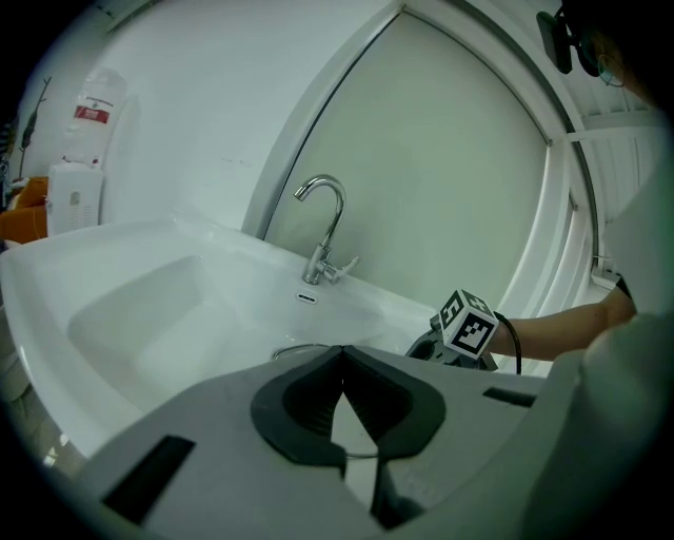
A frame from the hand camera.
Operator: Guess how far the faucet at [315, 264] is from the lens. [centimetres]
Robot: 41.7 centimetres
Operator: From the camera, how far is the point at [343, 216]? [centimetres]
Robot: 59.1 centimetres
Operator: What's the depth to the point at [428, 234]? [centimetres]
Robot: 62.9 centimetres
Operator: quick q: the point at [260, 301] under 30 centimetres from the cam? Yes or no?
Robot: no
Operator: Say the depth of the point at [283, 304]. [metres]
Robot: 0.384 metres
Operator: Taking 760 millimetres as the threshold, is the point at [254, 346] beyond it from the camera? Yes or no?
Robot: no
